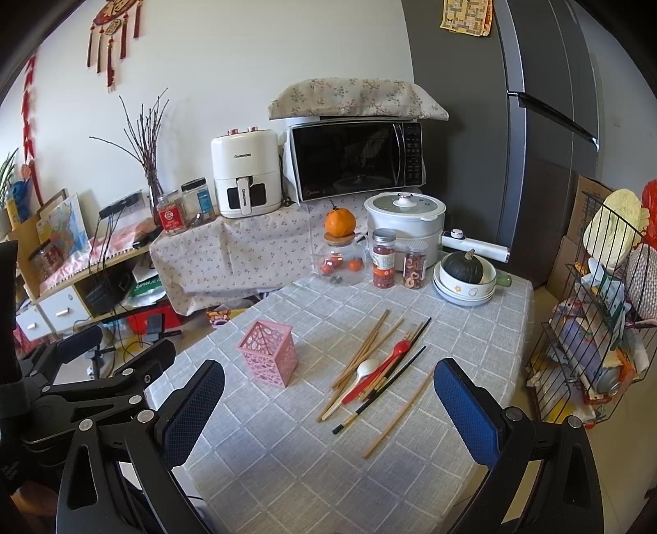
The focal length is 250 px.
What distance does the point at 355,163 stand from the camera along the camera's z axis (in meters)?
0.74

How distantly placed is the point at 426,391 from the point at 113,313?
1171 millimetres

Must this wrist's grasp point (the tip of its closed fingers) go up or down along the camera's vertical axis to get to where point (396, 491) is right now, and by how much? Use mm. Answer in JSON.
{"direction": "down", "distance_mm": 252}

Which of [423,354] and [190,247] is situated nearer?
[423,354]

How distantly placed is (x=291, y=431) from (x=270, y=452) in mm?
52

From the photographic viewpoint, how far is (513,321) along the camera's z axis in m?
0.49

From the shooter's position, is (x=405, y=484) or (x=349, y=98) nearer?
(x=405, y=484)

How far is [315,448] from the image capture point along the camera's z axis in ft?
1.12

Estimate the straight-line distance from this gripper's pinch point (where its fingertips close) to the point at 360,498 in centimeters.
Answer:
29.6

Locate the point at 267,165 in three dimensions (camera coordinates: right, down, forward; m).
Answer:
(-0.205, -0.400, 0.734)

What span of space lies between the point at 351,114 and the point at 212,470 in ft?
3.01

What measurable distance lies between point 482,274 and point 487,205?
38.6 centimetres

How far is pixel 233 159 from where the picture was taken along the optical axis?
67.8 centimetres

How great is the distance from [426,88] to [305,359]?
1133 millimetres

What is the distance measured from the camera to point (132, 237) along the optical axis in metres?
0.73

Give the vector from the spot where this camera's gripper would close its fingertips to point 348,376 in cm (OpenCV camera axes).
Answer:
(3.1, 12.4, 31.8)

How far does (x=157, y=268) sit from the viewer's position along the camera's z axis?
747 millimetres

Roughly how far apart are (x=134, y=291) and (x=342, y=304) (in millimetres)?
838

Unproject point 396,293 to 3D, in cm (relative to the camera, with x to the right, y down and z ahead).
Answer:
(16.9, 1.3, 63.2)

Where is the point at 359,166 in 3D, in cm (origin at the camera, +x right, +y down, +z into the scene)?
(9.3, -39.7, 75.2)

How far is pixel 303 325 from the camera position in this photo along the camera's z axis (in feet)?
1.88

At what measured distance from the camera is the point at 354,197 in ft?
2.76

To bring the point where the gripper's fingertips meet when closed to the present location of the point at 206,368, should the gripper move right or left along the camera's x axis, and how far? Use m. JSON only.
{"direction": "left", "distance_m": 0.056}

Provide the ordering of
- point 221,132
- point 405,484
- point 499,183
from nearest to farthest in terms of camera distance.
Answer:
point 405,484 → point 499,183 → point 221,132

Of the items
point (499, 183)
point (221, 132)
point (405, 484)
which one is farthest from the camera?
point (221, 132)

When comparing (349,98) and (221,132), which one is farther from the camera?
(221,132)

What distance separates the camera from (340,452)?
1.088ft
